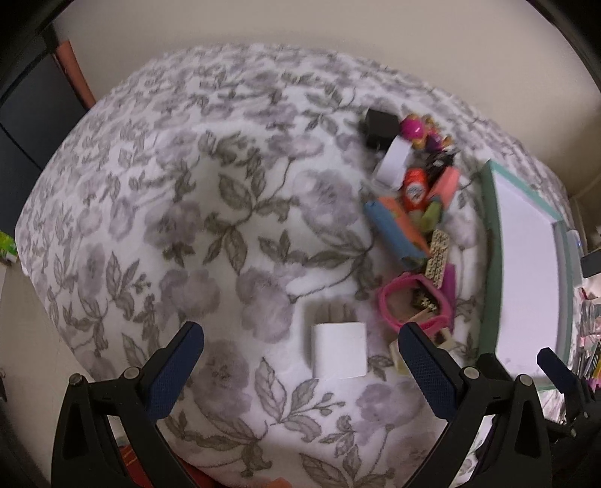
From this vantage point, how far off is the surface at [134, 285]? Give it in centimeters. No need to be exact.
It's about 19 centimeters away.
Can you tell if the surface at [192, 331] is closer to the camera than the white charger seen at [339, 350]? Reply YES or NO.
YES
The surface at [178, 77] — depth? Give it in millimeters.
That's 328 millimeters.
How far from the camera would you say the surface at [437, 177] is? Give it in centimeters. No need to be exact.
It's 21 centimeters away.
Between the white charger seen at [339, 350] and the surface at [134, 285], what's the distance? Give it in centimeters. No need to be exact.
It's about 21 centimeters.
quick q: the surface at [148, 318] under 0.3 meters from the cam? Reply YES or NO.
YES
